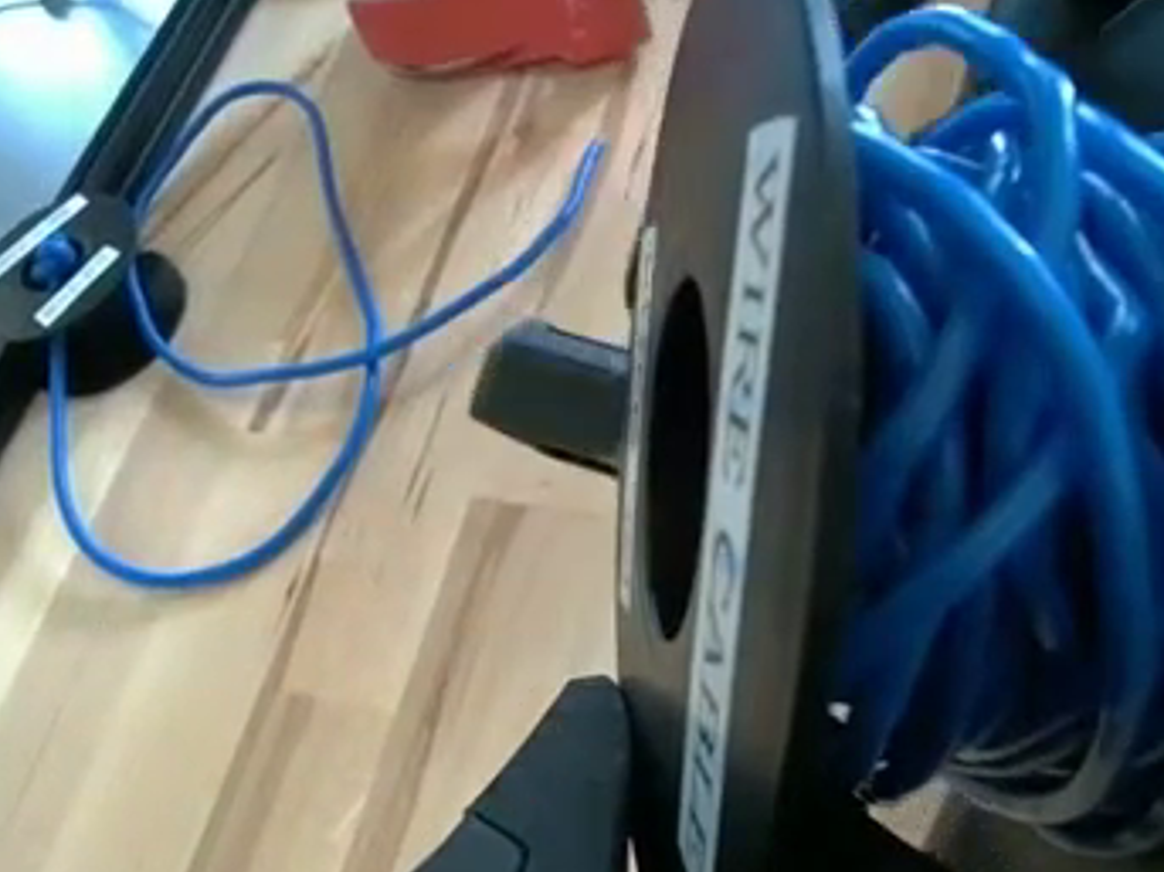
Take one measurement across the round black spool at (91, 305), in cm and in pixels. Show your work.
Actual size ≈ 7.2 cm
Edges: (13, 227), (147, 361)
Size in pixels = sqrt((147 - 13)^2 + (361 - 227)^2) = 190 px
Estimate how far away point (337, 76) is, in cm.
45.8
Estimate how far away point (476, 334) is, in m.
0.363
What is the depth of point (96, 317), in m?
0.386
